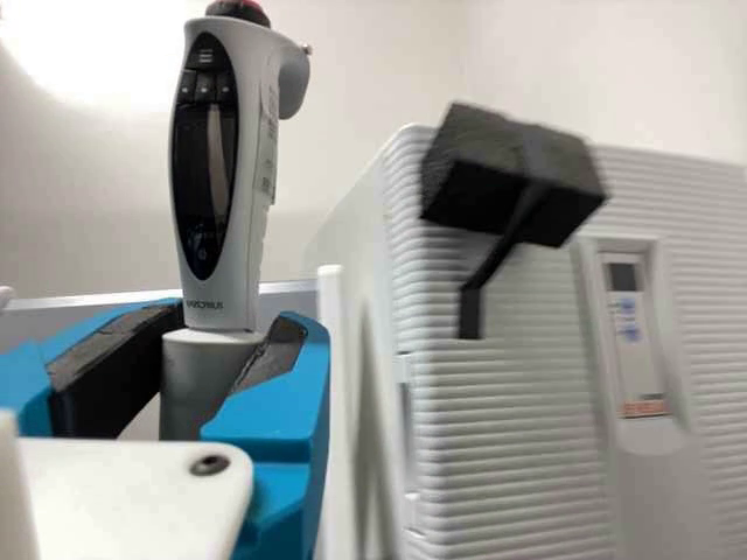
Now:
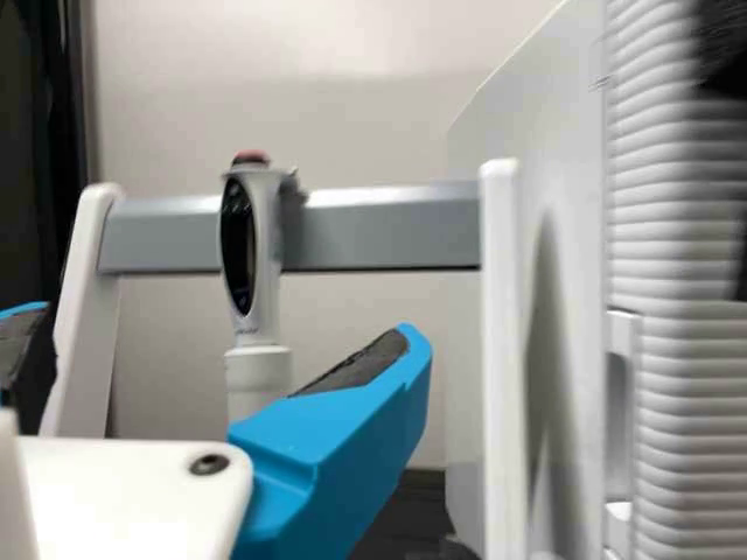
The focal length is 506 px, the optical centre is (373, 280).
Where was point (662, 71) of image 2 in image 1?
[410, 210]
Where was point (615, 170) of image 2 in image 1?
[393, 267]
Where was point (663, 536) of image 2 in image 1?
[434, 498]
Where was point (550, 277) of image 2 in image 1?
[368, 344]
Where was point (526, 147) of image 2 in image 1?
[350, 258]
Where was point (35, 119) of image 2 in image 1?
out of view
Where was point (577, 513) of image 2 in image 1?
[391, 515]
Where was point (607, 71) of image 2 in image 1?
[386, 211]
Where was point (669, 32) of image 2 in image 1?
[411, 190]
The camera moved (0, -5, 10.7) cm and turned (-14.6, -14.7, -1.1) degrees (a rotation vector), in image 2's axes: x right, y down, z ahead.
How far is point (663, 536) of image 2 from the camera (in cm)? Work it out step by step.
Match in image 1: (434, 498)
Lens distortion: small
With the camera's turn undone = (434, 498) rotated by (14.6, 14.7, 1.1) degrees = (561, 368)
Disparity in y = 368 - 536 = -168 px
Pixels from centre = 368 - 280 = 88 px
Depth = (focal length × move down - pixels from centre × move ahead) / disparity = (506 × (-5) - 88 × 10.7) / (-168) = (-2530 - 941.6) / (-168) = -3471.6 / (-168) = 20.7 cm
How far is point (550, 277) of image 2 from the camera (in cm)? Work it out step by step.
Match in image 1: (368, 344)
Lens distortion: small
With the camera's turn undone = (368, 344) rotated by (14.6, 14.7, 1.1) degrees = (501, 215)
Disparity in y = 215 - 277 = -62 px
Pixels from centre = 215 - 280 = -65 px
Depth = (focal length × move down - pixels from centre × move ahead) / disparity = (506 × (-5) - (-65) × 10.7) / (-62) = (-2530 - (-695.5)) / (-62) = -1834.5 / (-62) = 29.6 cm
